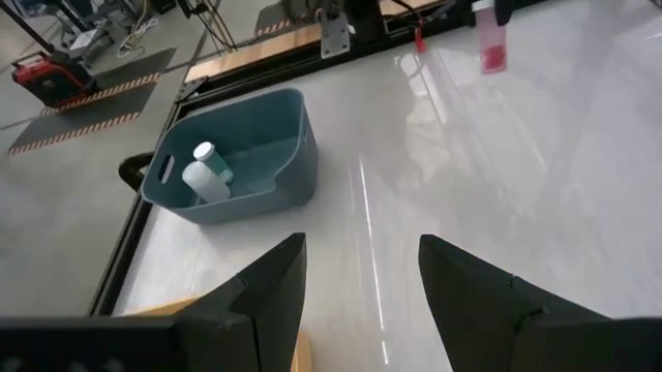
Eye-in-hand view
Along the camera's viewing axis, point (339, 239) is 366 mm out.
When point (171, 104) and point (172, 34) are compared by distance to the camera, the closer is point (171, 104).
Relative to the camera, point (48, 191) sits at a depth of 2424 mm.
In terms of distance to the camera, between point (603, 204) and point (622, 31) the larger belongs to point (622, 31).
The estimated depth of point (171, 284) from the camera is 403 mm.
Taking depth into account, point (622, 31) and point (339, 239) are 435 mm apart.
